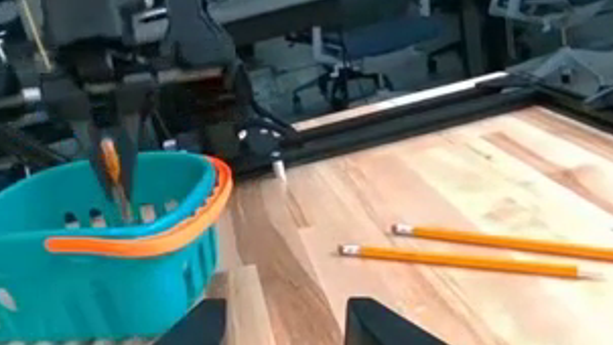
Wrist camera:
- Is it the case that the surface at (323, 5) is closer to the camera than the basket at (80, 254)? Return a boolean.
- False
